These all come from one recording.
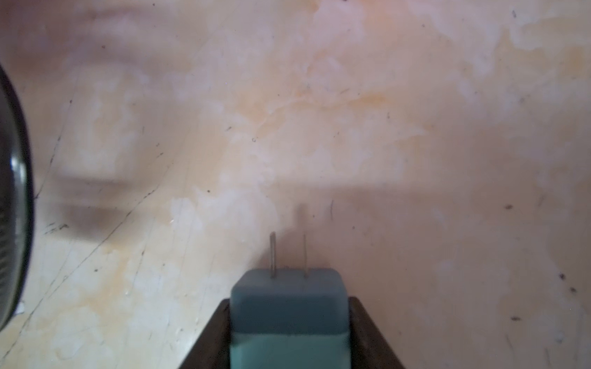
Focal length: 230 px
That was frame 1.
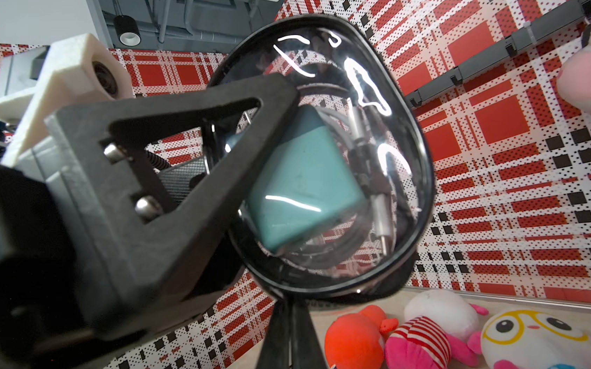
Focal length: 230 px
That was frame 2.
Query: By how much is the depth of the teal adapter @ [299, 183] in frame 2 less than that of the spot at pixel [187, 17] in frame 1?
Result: 4.2 centimetres
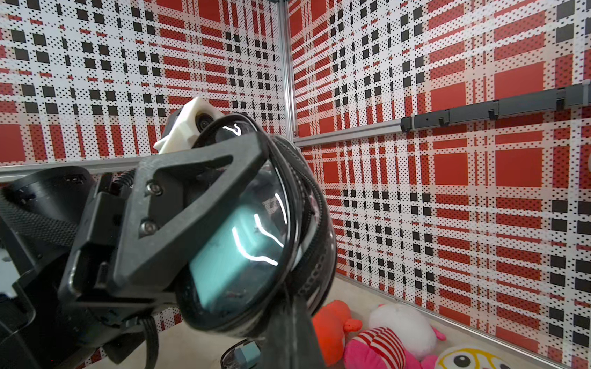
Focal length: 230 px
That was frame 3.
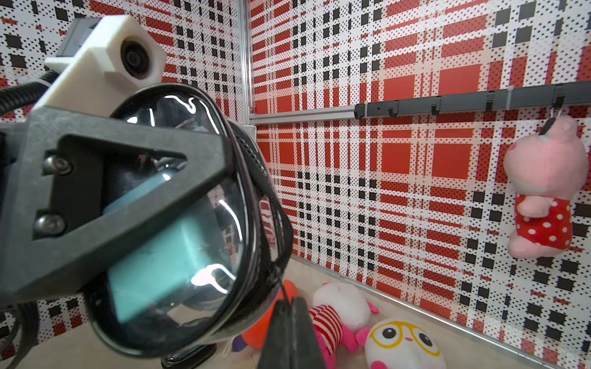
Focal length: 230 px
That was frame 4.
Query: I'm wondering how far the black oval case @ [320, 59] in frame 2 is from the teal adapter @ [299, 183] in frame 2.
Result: 4.8 centimetres
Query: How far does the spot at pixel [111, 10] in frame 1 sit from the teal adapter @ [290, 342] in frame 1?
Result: 19.0 centimetres
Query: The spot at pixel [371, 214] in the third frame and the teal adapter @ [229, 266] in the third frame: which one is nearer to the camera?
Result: the teal adapter @ [229, 266] in the third frame
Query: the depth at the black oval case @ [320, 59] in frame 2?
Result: 9.5 centimetres
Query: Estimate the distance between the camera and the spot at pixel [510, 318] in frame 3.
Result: 52.8 centimetres
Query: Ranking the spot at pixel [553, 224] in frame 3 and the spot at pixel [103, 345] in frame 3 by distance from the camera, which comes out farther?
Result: the spot at pixel [553, 224] in frame 3
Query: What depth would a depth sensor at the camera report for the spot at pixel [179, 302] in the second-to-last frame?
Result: 10.5 centimetres
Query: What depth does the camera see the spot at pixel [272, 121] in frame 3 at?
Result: 88.7 centimetres
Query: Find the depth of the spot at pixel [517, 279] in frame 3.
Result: 50.9 centimetres
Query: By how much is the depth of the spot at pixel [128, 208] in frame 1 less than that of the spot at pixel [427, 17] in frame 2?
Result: 39.3 centimetres
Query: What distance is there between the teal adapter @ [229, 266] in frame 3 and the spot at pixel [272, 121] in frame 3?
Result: 83.3 centimetres
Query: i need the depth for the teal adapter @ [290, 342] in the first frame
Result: 7.6 centimetres
